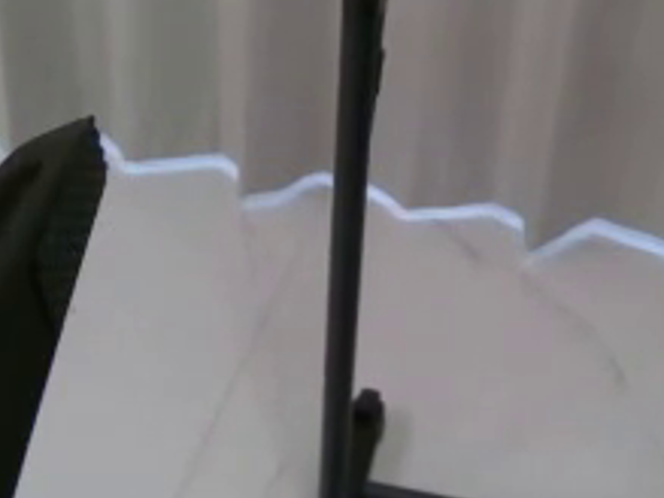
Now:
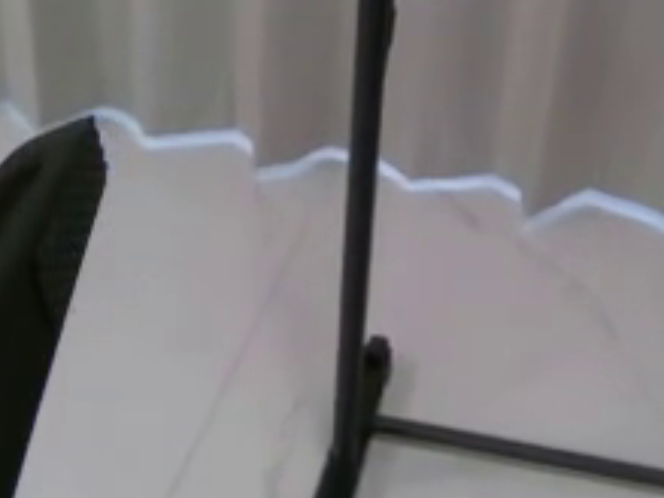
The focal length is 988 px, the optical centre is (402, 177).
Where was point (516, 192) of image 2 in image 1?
[519, 222]
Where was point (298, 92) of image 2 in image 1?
[286, 116]
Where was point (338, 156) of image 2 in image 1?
[326, 181]
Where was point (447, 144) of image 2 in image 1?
[445, 169]
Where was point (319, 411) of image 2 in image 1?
[304, 476]
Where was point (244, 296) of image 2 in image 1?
[226, 341]
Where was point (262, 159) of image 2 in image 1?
[248, 186]
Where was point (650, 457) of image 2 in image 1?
out of view
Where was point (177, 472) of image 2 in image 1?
out of view
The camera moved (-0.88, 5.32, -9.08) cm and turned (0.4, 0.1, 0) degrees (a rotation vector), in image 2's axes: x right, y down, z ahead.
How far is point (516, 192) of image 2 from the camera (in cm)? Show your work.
In image 1: (519, 222)
Lens distortion: small
Without the rotation = (519, 222) rotated by (-0.4, -0.1, 0) degrees = (517, 229)
Parallax in y = 229 - 192 = 37 px
Pixels from centre = 229 - 177 = 52 px
Depth = (focal length * move down - pixels from centre * move ahead) / parallax = (988 * 5.32 - 52 * (-9.08)) / 37 = (5256.16 - (-472.16)) / 37 = 5728.32 / 37 = 154.8 cm
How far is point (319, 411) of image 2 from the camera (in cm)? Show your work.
In image 1: (304, 476)
Lens distortion: small
Without the rotation = (304, 476) rotated by (-0.4, -0.1, 0) degrees = (302, 484)
Parallax in y = 484 - 411 = 73 px
Pixels from centre = 484 - 177 = 307 px
Depth = (focal length * move down - pixels from centre * move ahead) / parallax = (988 * 5.32 - 307 * (-9.08)) / 73 = (5256.16 - (-2787.56)) / 73 = 8043.72 / 73 = 110.2 cm
